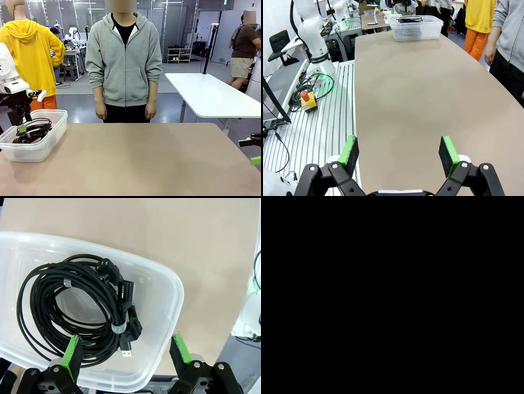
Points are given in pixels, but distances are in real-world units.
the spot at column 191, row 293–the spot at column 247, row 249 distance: 187 mm
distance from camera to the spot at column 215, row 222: 274 mm
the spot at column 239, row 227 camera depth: 277 mm
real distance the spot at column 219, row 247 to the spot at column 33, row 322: 430 mm
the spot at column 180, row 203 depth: 260 mm
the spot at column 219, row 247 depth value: 290 mm
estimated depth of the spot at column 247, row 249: 293 mm
